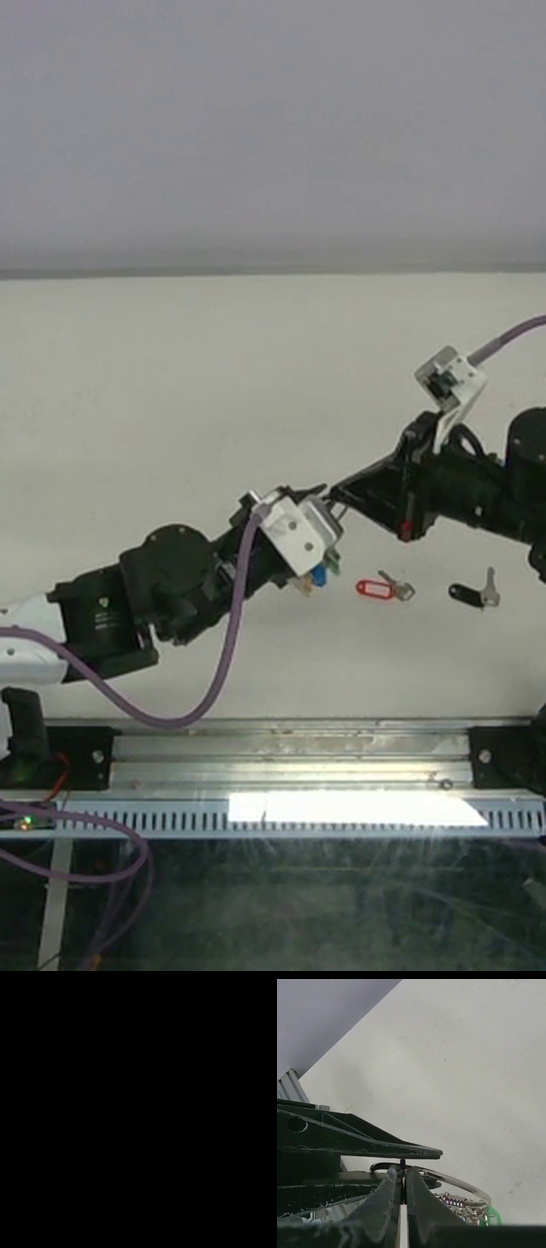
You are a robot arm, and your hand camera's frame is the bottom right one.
Tell me the sideways distance I'd have to cover to line up with the green tag seen at x=495, y=1215.
A. 0.117 metres left
B. 0.117 metres right
-> B
Tell me the along-axis distance from the gripper's tips to the green tag seen at x=495, y=1215.
A. 0.086 metres
B. 0.014 metres
C. 0.025 metres
D. 0.047 metres
-> A
